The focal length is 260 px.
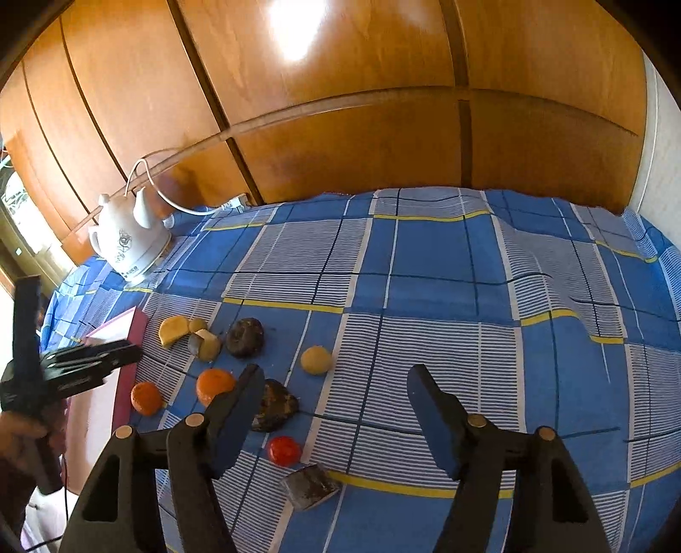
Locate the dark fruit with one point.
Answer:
(279, 406)

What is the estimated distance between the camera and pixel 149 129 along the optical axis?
0.36 meters

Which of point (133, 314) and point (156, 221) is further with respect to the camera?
point (156, 221)

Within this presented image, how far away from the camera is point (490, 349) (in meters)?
0.20

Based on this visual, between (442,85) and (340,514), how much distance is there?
0.48 meters

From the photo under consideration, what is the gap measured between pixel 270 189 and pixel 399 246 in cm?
29.1

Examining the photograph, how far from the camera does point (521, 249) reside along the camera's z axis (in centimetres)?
23.5

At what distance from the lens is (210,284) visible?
34.7 cm

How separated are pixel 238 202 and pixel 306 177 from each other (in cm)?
14.2

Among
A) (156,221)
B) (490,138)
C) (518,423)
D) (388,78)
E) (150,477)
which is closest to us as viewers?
(150,477)

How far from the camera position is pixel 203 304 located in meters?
0.33

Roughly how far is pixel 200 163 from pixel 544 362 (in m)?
0.61

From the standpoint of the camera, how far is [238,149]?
399 millimetres

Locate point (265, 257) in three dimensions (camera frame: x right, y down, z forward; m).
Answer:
(-0.096, -0.055, 0.352)

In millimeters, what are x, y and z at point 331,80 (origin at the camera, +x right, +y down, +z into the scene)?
(-4, -305, 273)

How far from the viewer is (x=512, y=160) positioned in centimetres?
29.5

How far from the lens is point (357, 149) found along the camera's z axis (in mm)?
360
